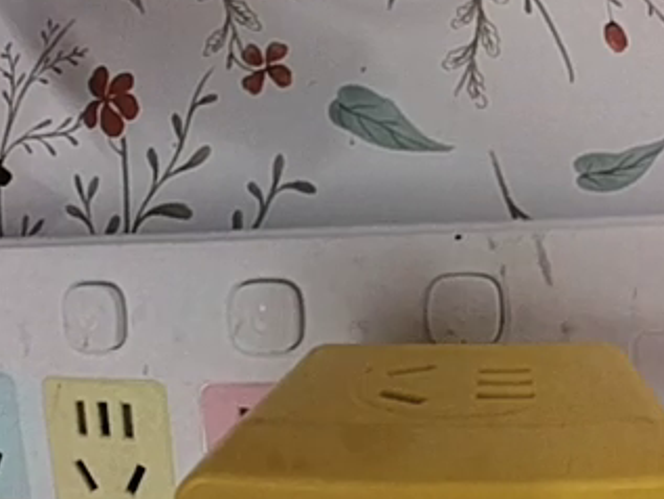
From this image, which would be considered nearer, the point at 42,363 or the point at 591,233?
the point at 591,233

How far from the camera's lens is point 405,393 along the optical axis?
0.10 m

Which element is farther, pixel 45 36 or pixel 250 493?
pixel 45 36

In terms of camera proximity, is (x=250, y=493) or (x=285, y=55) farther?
(x=285, y=55)

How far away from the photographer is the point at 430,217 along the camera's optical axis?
17.4cm

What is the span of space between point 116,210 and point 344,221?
2.51 inches

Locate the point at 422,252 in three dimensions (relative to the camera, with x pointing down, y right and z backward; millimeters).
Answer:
(1, 18, -145)

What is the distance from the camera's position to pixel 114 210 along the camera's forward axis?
19.1cm

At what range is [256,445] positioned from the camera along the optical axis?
8.2 centimetres

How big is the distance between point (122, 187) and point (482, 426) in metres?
0.14

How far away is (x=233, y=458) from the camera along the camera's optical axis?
78 millimetres

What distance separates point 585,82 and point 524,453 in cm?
12.1

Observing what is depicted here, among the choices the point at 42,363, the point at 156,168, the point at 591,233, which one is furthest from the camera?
the point at 156,168

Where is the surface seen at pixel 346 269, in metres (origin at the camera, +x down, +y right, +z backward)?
(0.004, 0.003, -0.149)

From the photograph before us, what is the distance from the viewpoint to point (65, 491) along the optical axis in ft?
0.53

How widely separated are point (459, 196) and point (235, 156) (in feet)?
0.19

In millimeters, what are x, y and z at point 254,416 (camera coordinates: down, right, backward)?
(22, -10, -92)

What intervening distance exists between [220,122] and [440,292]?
78 mm

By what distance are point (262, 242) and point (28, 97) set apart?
0.321ft

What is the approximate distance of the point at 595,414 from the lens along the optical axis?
85 millimetres

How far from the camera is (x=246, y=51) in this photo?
184mm

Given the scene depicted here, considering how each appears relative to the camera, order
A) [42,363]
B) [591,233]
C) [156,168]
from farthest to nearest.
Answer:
[156,168] → [42,363] → [591,233]

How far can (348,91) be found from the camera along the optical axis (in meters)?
0.18
